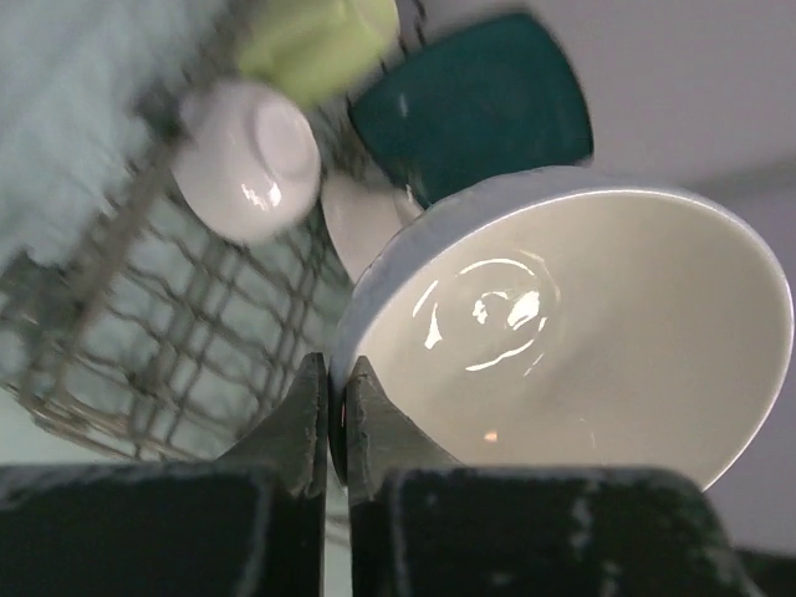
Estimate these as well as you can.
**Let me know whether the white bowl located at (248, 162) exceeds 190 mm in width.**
no

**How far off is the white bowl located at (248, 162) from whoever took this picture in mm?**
approximately 329 mm

